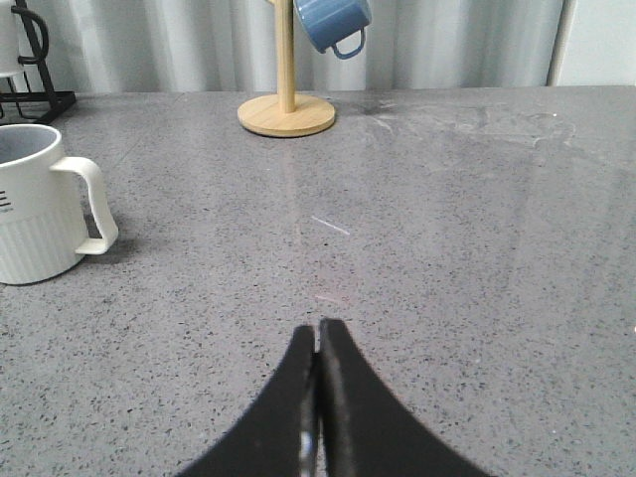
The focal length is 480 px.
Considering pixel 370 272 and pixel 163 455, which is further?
pixel 370 272

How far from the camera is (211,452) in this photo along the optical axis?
0.219 ft

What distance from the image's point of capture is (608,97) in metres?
0.670

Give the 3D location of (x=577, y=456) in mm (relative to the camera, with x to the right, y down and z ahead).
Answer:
(121, 108, 231)

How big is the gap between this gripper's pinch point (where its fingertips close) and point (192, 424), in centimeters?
16.5

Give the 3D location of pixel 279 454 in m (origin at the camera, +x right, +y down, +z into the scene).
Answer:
(-0.006, 0.030, 0.065)

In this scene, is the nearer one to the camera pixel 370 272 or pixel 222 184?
pixel 370 272

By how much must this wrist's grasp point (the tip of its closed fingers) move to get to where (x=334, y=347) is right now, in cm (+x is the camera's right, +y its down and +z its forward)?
(0.2, -0.8, -1.9)

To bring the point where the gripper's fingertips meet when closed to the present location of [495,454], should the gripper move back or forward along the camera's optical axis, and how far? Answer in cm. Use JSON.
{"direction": "forward", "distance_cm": 11.6}

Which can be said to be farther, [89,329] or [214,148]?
[214,148]

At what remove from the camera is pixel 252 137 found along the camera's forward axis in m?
0.581

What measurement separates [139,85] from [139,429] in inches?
24.44

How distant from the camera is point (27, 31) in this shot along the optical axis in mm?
585

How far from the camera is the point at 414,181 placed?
47.7cm

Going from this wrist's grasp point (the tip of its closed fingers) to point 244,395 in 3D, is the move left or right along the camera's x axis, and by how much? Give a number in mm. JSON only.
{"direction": "left", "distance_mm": 43}

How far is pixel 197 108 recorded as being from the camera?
674mm

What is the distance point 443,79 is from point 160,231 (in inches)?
20.32

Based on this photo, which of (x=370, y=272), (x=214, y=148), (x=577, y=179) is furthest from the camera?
(x=214, y=148)

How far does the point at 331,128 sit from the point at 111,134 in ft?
0.878

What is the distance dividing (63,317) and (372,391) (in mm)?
301

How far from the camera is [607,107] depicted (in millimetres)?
636

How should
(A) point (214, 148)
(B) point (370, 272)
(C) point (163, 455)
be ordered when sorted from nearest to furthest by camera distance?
(C) point (163, 455) → (B) point (370, 272) → (A) point (214, 148)

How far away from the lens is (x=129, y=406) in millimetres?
262

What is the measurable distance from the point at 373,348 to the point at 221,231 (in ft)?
0.582

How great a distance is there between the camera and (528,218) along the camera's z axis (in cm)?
41.3

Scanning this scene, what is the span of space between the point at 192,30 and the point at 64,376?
55.8 centimetres

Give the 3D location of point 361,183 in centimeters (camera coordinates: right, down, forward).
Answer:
(3.8, -4.4, 47.6)
